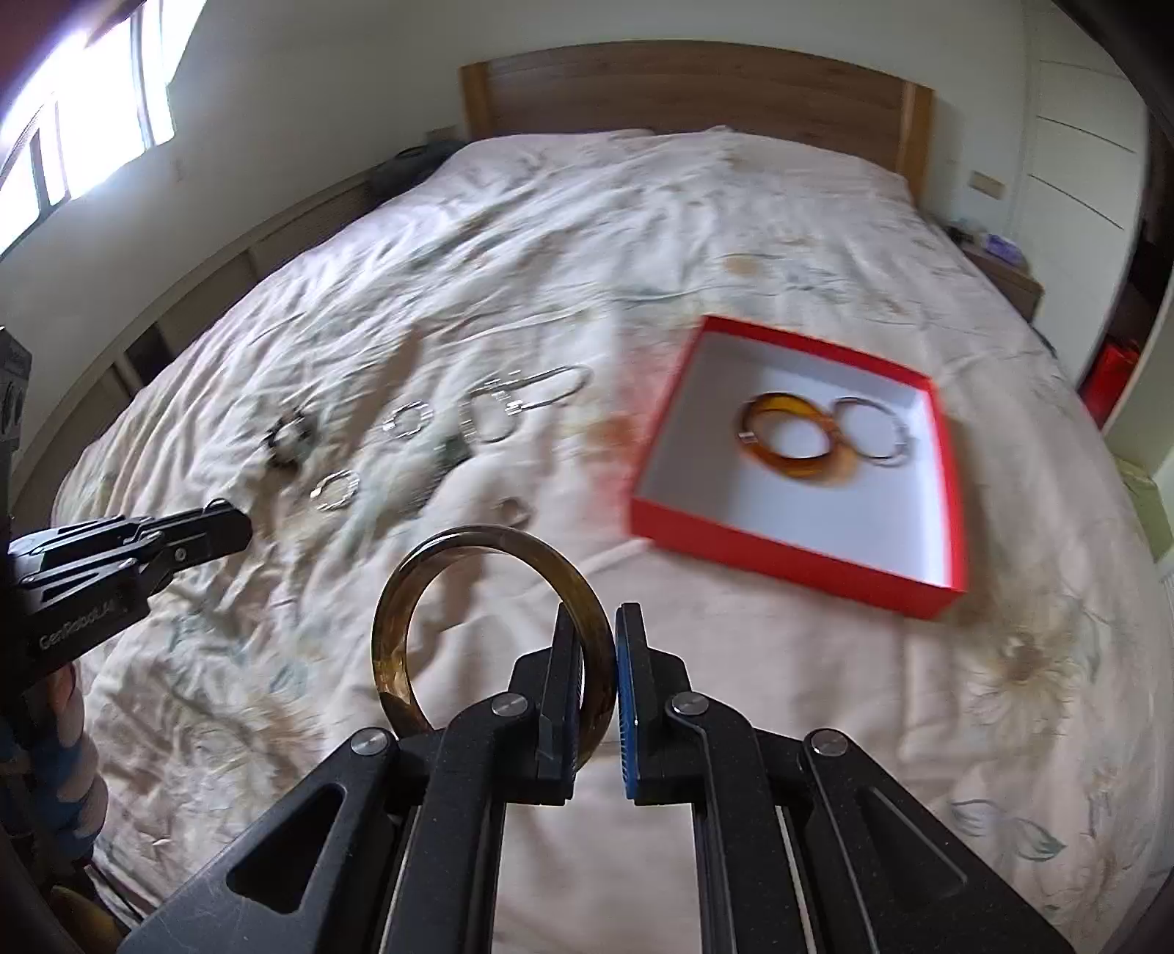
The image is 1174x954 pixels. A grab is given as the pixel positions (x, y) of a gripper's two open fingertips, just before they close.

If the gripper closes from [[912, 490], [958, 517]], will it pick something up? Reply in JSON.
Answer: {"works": true}

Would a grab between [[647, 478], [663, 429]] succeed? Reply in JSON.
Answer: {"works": false, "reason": "too_narrow"}

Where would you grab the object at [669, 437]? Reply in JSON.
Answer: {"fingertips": [[649, 401], [701, 414]]}

